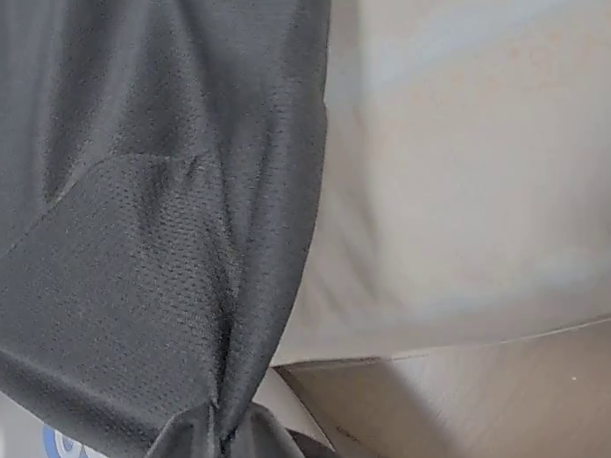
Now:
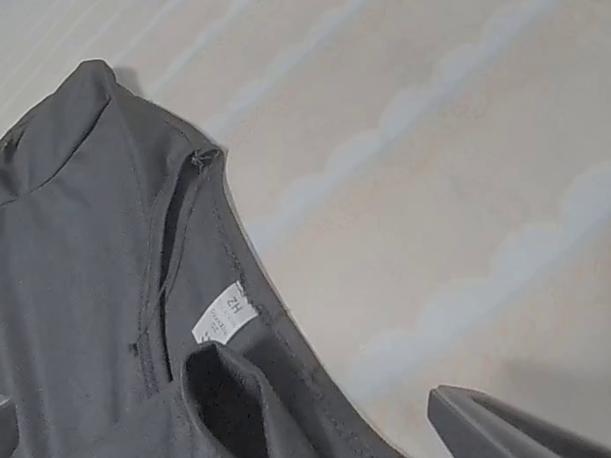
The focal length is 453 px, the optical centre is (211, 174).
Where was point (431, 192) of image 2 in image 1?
out of view
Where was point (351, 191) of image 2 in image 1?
out of view
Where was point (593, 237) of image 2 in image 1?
out of view
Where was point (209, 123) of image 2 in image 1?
out of view
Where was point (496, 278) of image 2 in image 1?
out of view
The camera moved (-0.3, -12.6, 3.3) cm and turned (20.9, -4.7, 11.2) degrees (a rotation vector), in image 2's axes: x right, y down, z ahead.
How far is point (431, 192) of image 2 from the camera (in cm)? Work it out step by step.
Same point in image 1: out of view, so can't triangulate
Depth by eye ≈ 15.5 cm
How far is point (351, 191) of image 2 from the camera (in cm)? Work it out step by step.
Same point in image 1: out of view, so can't triangulate
Depth by eye ≈ 17.8 cm
